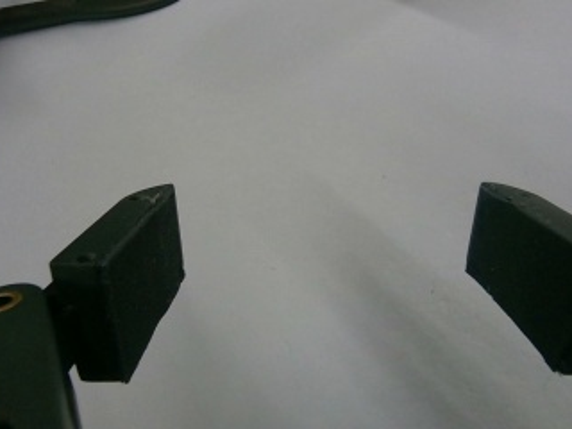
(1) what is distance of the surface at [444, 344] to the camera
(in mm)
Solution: It's 137 millimetres away.
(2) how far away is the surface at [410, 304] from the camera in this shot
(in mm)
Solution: 147 millimetres.
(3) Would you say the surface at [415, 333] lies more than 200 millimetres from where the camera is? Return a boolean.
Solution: False
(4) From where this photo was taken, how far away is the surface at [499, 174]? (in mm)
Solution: 164 millimetres, roughly.
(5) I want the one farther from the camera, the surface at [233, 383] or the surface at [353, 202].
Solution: That's the surface at [353, 202].
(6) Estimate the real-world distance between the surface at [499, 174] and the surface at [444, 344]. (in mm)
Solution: Approximately 78 millimetres.
